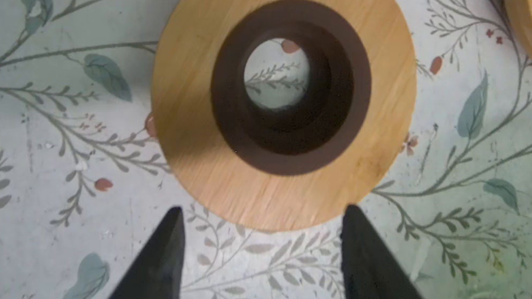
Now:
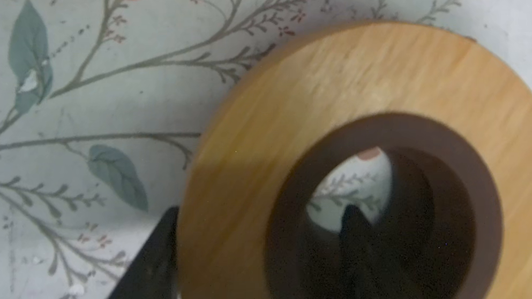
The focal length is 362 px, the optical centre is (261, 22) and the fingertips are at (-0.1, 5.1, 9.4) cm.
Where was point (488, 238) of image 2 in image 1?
[362, 79]
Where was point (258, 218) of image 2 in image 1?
[205, 76]
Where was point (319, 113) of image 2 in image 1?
[238, 3]
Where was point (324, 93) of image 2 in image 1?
out of view
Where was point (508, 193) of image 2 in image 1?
[371, 47]
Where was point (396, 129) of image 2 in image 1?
[291, 10]
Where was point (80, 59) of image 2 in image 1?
out of view
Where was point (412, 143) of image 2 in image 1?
[303, 18]
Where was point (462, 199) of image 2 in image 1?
[342, 55]
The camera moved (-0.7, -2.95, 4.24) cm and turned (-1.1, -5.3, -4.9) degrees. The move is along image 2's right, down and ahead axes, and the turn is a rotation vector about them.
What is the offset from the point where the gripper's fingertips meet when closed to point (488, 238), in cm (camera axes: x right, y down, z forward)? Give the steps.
Match in image 1: (362, 79)
Lens distortion: small
With the camera's turn undone = (362, 79) rotated by (1.1, 5.3, 4.9) degrees = (394, 84)
Parallax in y = 84 - 238 = -154 px
Pixels from centre = 84 - 22 = 62 px
Depth = (focal length × move down - pixels from centre × move ahead) / parallax = (362 × (-2.95) - 62 × 4.24) / (-154) = (-1067.9 - 262.88) / (-154) = -1330.78 / (-154) = 8.6 cm
Right of the camera ≈ 5.4 cm
Down from the camera ≈ 4.8 cm
From the fingertips = (right, down, depth) - fingertips = (5.4, 4.8, 8.6) - (-0.1, 5.1, 9.4) = (5.5, -0.3, -0.8) cm
If I closed now, would that point be between the fingertips? no
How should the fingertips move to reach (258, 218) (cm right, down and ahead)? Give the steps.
Match in image 1: (205, 76)
Lens distortion: small
With the camera's turn undone = (205, 76) rotated by (1.1, 5.3, 4.9) degrees = (235, 65)
Parallax in y = 65 - 218 = -153 px
Pixels from centre = 65 - 22 = 43 px
Depth = (focal length × move down - pixels from centre × move ahead) / parallax = (362 × (-2.95) - 43 × 4.24) / (-153) = (-1067.9 - 182.32) / (-153) = -1250.22 / (-153) = 8.2 cm
Right of the camera ≈ -0.1 cm
Down from the camera ≈ 4.2 cm
From the fingertips = (right, down, depth) - fingertips = (-0.1, 4.2, 8.2) - (-0.1, 5.1, 9.4) = (0.0, -0.9, -1.2) cm
If I closed now, would that point be between the fingertips? maybe
